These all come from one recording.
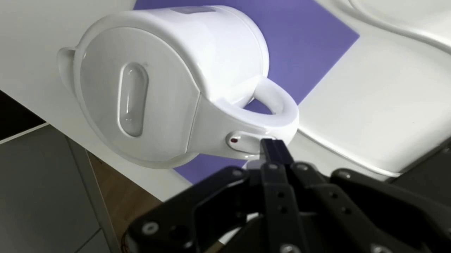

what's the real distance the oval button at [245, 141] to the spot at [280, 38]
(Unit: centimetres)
18.2
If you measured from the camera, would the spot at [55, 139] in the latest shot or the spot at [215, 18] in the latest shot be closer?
spot at [215, 18] in the latest shot
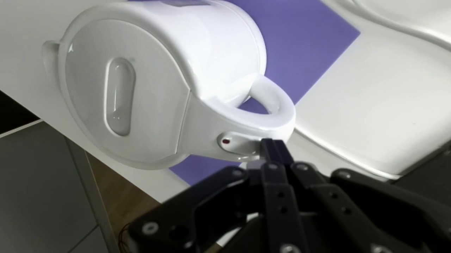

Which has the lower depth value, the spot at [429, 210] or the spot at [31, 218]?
spot at [429, 210]
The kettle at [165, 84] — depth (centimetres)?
16.5
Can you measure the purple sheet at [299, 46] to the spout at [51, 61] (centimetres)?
24.4
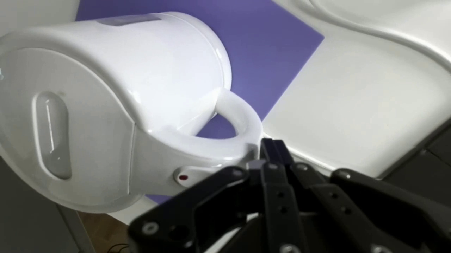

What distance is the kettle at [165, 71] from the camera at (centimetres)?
16.7
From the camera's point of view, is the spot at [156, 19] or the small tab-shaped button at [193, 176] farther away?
spot at [156, 19]
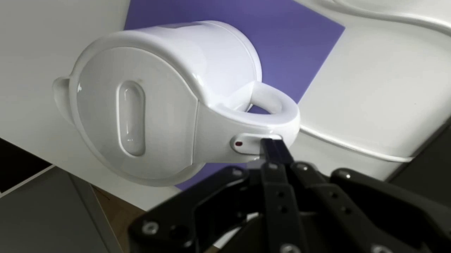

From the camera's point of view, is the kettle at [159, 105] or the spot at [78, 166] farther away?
spot at [78, 166]
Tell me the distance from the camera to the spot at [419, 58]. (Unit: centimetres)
27.9
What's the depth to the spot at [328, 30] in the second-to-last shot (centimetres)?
25.7
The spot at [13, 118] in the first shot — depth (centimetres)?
106.3
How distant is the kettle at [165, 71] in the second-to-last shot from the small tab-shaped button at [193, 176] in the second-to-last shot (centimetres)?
7.0
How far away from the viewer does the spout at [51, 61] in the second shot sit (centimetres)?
20.0
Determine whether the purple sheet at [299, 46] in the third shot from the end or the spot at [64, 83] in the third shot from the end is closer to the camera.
spot at [64, 83] in the third shot from the end
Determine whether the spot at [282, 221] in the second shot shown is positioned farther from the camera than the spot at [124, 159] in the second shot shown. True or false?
false
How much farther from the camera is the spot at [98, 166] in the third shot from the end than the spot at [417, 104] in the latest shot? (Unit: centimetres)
140.9
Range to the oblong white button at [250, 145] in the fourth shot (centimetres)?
17.8
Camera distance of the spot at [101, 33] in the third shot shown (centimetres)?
14.8
